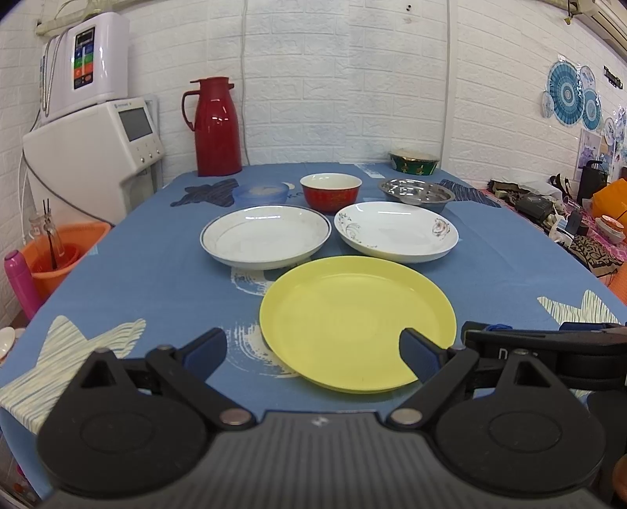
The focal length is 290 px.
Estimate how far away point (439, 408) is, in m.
0.063
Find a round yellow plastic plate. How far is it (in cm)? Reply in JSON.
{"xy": [334, 317], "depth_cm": 27.9}
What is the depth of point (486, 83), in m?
0.796
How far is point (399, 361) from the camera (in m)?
0.229
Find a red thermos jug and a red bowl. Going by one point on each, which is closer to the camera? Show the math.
Red thermos jug: at (216, 131), depth: about 71.6 cm
Red bowl: at (329, 193), depth: about 46.4 cm
Depths: 46.4 < 71.6
Answer: red bowl
